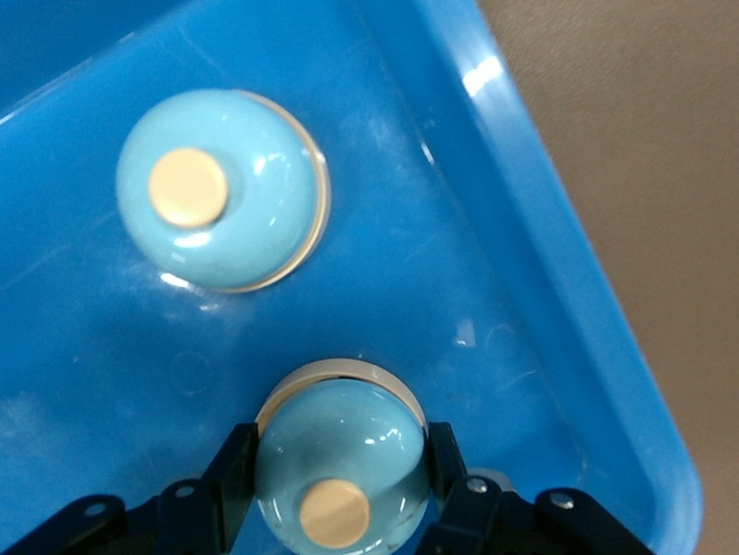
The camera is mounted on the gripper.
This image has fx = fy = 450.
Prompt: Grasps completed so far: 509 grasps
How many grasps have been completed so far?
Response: 509 grasps

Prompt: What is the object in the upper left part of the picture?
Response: It is a shiny, light blue domed object with a round cream knob on top and a cream rim.

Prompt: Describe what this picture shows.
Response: A black gripper closes around one of two glossy light blue domed objects with cream knobs, in a blue tray on a brown surface.

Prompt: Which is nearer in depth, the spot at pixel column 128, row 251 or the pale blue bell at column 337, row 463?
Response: pale blue bell at column 337, row 463

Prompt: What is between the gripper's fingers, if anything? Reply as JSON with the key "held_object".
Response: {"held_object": "light blue domed object with a cream knob"}

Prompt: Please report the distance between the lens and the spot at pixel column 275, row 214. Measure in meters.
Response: 0.124

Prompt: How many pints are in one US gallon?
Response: 8 pints

